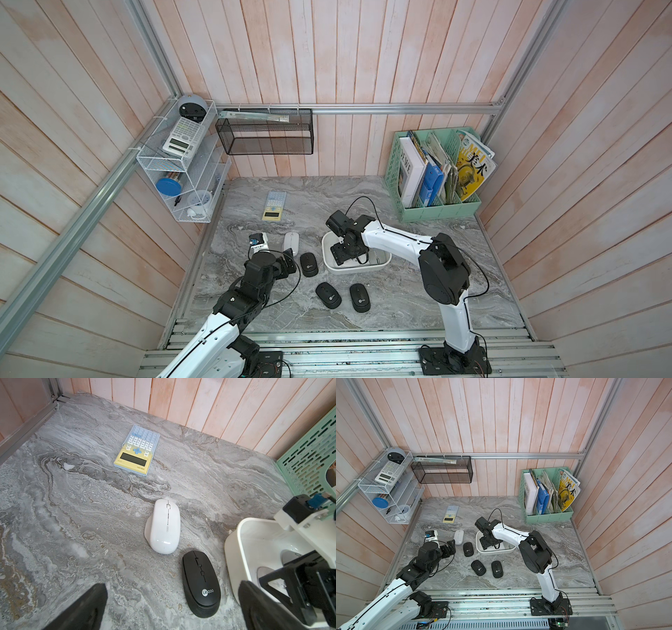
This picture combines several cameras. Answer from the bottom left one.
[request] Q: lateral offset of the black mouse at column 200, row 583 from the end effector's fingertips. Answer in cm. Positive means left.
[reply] -4.5
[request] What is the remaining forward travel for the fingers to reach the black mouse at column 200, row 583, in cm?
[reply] 8.9
